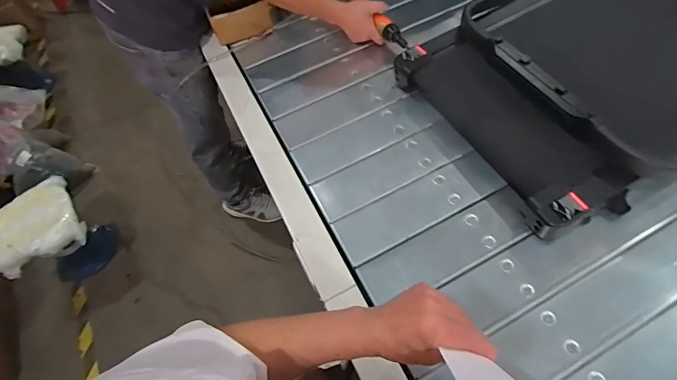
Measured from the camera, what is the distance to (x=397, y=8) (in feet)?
3.52

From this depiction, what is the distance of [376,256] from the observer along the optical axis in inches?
28.07

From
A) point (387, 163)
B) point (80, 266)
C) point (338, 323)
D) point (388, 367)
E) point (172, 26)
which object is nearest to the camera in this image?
point (338, 323)

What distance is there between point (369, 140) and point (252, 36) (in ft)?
1.67

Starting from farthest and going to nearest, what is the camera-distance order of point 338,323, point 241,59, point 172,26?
1. point 241,59
2. point 172,26
3. point 338,323

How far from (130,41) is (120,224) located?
3.169ft

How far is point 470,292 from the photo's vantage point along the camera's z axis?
0.64m

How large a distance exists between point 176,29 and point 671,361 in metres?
1.17

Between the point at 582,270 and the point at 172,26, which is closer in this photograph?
the point at 582,270

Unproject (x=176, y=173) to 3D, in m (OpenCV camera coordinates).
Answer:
(-0.694, -0.071, 1.754)

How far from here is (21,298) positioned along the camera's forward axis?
59.62 inches

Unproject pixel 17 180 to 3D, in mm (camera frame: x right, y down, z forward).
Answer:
(-1441, -44, 1879)

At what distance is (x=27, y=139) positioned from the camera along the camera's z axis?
178.2 centimetres

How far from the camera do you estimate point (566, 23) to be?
0.86 meters

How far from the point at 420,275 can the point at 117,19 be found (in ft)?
3.01

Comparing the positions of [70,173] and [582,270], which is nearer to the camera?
[582,270]

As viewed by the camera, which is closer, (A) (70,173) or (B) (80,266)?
(B) (80,266)

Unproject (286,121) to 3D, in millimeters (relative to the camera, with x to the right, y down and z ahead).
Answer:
(-118, -158, 923)

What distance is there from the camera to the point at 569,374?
566mm

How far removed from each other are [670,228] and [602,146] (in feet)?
0.62

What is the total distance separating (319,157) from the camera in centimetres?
83.9

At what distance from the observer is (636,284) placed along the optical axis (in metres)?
0.62

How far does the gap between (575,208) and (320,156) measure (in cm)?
48.4
